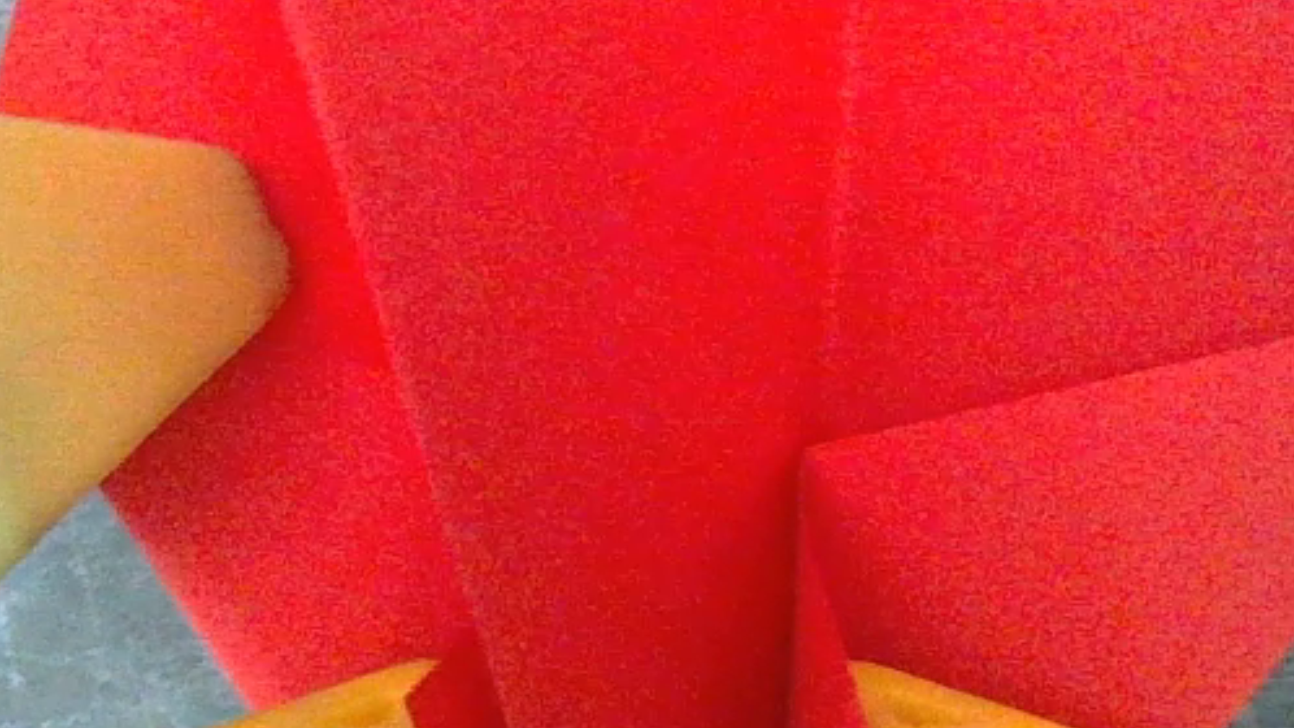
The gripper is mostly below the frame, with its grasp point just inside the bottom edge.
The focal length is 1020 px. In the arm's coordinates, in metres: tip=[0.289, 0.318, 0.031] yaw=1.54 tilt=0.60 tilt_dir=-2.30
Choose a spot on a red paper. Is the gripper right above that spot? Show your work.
Red paper: pixel (656, 183)
Where the gripper would land: (643, 709)
Offset right in the image: about 0.007 m
Offset up in the image: about 0.047 m
Image right, in the arm's axes = (cos(yaw), sin(yaw)) = (cos(1.54), sin(1.54)) = (0.031, 1.000)
Image up, in the arm's axes = (-sin(yaw), cos(yaw)) = (-1.000, 0.031)
Move = offset right * image right + offset up * image up = 0.007 * (0.031, 1.000) + 0.047 * (-1.000, 0.031) = (-0.047, 0.008) m
Goal = tip + move = (0.289, 0.318) + (-0.047, 0.008) = (0.242, 0.326) m
Distance to move = sqrt((-0.047)^2 + 0.008^2) = 0.048 m
Lined up (within 0.02 m)? 0.048 >= 0.02, so no
